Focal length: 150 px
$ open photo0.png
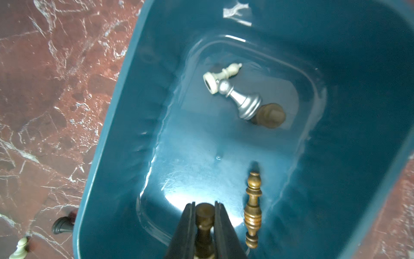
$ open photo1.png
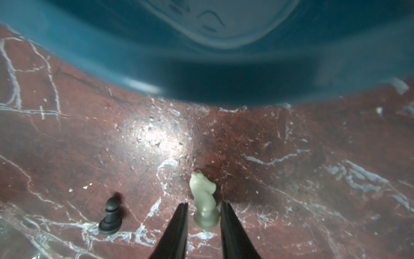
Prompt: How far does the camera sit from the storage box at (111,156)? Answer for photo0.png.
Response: about 0.112 m

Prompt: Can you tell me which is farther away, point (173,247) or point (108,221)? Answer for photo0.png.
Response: point (108,221)

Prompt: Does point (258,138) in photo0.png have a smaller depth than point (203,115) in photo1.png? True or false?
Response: false

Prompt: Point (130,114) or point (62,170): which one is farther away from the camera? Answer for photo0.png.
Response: point (62,170)

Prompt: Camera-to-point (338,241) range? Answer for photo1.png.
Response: about 0.102 m

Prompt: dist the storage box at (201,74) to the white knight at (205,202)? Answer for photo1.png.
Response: about 0.076 m

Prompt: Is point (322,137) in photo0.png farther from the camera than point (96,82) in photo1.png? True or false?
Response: true

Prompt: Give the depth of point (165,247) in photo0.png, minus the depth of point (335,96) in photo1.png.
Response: 0.084 m

